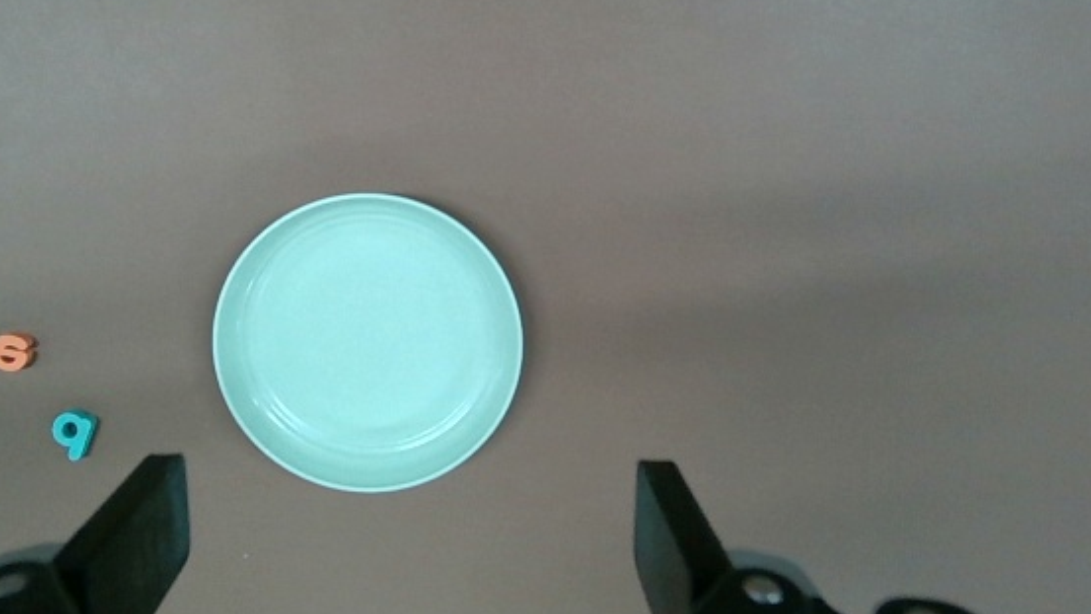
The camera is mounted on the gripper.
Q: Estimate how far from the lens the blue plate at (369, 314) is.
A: The blue plate at (369, 314) sits about 506mm away.
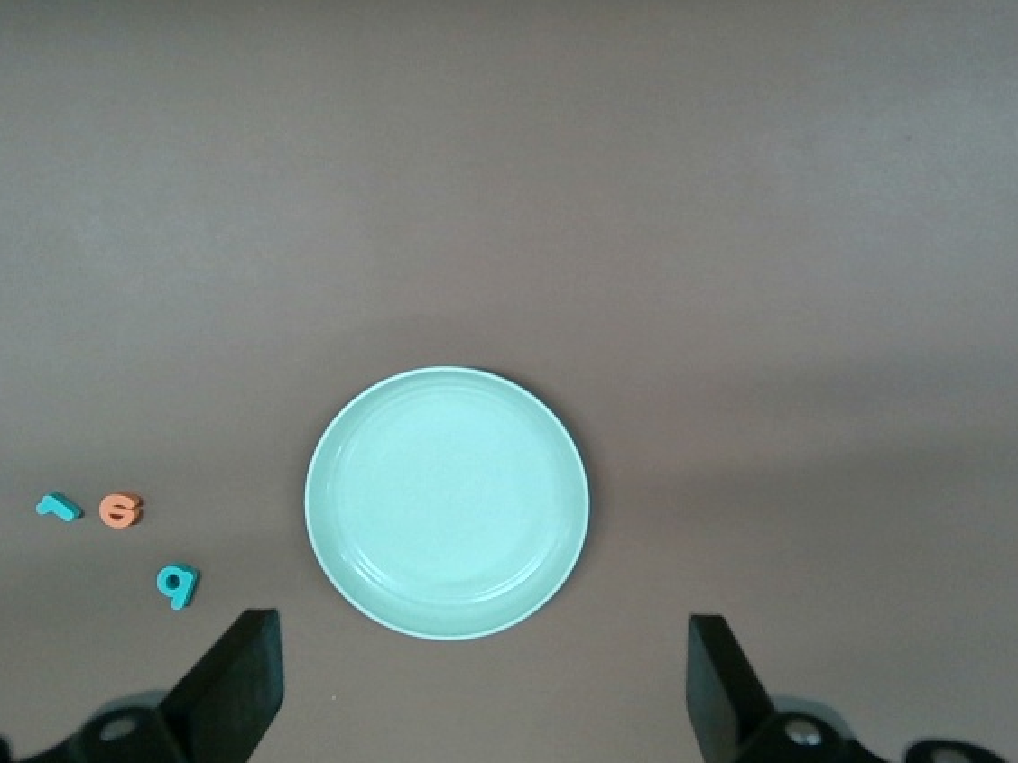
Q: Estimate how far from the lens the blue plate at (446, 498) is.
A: The blue plate at (446, 498) sits about 507mm away.
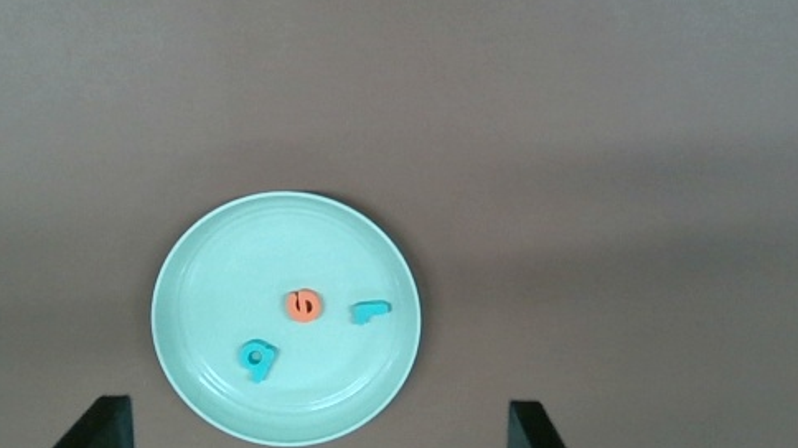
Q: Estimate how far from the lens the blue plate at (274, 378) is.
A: The blue plate at (274, 378) sits about 498mm away.
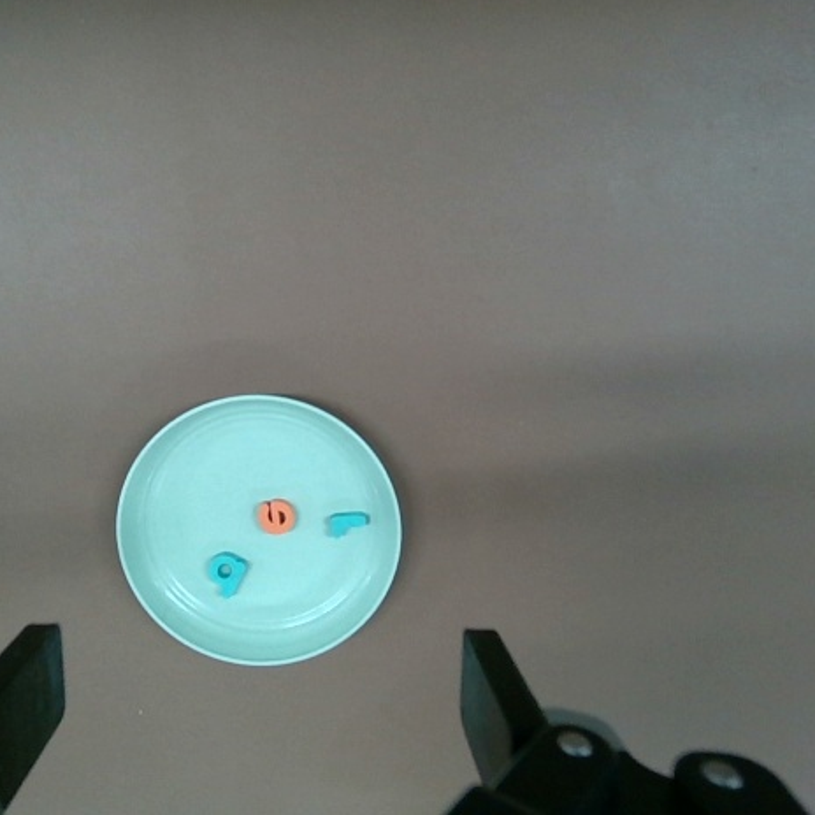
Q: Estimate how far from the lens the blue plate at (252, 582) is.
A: The blue plate at (252, 582) sits about 500mm away.
